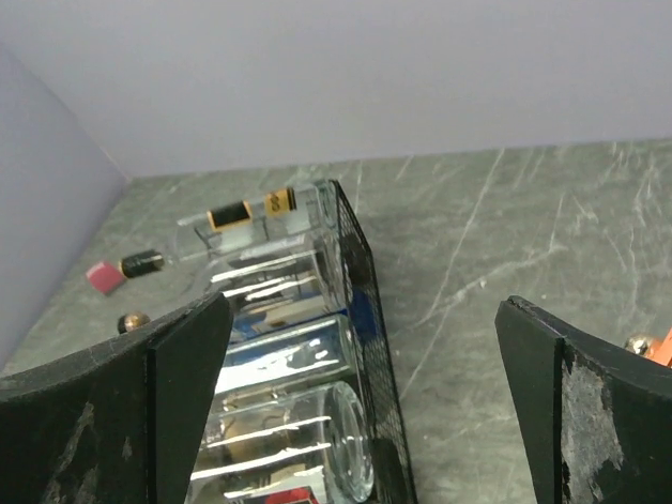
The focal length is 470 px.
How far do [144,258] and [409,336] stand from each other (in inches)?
13.29

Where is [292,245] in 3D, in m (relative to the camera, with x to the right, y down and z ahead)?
(-0.042, -0.007, 0.474)

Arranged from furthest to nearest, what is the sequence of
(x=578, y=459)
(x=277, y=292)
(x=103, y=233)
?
(x=103, y=233)
(x=277, y=292)
(x=578, y=459)

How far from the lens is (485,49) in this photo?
0.60 meters

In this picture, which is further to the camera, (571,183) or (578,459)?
(571,183)

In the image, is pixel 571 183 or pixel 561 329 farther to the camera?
pixel 571 183

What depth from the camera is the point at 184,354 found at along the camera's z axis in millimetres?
120

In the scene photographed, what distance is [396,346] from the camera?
1.897 ft

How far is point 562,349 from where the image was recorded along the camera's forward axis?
9.3 centimetres

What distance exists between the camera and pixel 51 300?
0.88 meters

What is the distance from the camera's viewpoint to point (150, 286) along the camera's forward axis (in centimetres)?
80.9

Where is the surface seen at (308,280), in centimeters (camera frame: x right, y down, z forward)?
(-2.5, 2.8, 45.6)

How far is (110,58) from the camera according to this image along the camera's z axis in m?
0.81

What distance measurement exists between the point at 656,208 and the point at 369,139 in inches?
17.38

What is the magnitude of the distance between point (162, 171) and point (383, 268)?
593mm

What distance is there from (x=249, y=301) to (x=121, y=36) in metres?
0.55

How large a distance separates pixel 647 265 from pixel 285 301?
425mm

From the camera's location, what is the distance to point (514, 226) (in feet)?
2.03

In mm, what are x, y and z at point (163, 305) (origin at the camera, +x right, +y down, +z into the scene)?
(-273, 85, 769)

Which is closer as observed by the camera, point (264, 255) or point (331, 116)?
point (264, 255)

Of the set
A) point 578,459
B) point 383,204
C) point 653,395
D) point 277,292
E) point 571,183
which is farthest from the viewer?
point 383,204

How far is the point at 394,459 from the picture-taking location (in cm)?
45.5
